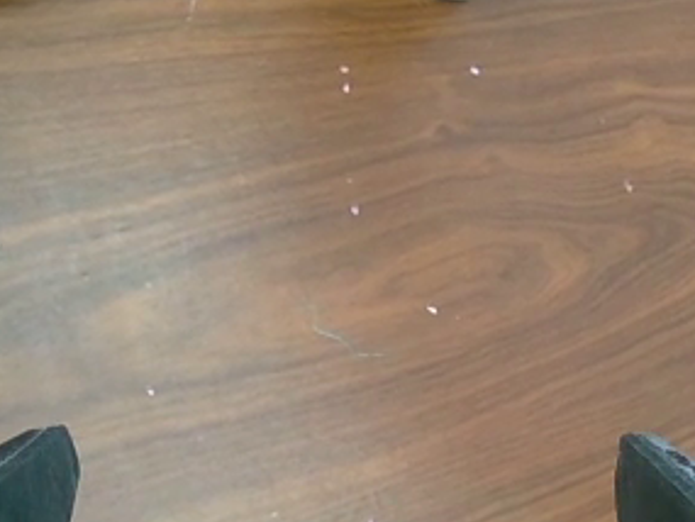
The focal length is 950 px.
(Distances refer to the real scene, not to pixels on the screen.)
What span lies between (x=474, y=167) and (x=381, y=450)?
0.163 meters

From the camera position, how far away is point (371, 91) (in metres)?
0.498

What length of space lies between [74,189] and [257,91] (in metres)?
0.103

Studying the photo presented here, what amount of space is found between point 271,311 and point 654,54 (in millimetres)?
320

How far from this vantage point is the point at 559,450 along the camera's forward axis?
0.507m

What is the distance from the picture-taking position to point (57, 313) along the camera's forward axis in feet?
1.325

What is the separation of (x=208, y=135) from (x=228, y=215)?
0.128 ft

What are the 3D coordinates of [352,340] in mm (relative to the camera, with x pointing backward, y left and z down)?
(-464, -3, 39)

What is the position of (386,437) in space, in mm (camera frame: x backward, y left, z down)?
(-461, -19, 86)

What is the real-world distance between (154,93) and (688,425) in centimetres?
35.7

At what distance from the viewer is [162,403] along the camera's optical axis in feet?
1.364

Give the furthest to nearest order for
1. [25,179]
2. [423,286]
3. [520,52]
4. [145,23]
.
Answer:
1. [520,52]
2. [423,286]
3. [145,23]
4. [25,179]

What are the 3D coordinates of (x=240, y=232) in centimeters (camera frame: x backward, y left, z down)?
(-44.9, 5.0, -1.3)

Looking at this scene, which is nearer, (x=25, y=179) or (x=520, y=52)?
(x=25, y=179)

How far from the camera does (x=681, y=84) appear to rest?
61.0 centimetres

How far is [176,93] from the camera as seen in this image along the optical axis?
1.473ft

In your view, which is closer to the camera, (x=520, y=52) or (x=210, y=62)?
(x=210, y=62)

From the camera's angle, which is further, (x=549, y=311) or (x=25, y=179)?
(x=549, y=311)

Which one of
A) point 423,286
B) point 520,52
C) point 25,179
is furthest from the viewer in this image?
point 520,52

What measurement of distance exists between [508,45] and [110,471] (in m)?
0.322

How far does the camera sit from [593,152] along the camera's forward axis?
0.562m

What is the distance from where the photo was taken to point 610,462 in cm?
52.2

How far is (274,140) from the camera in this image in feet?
1.531
